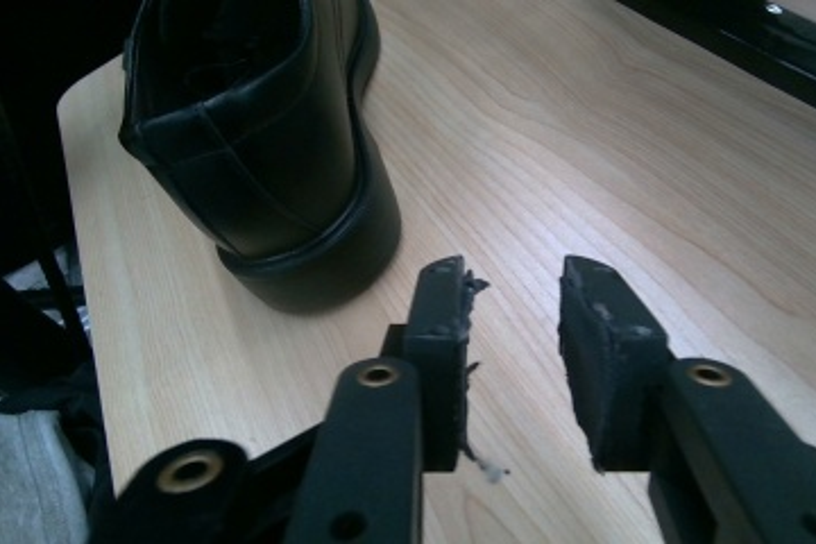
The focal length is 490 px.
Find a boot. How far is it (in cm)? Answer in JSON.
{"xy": [243, 130], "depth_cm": 16.1}
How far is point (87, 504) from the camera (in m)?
0.218
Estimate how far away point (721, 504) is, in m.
0.053
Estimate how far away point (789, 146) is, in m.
0.202
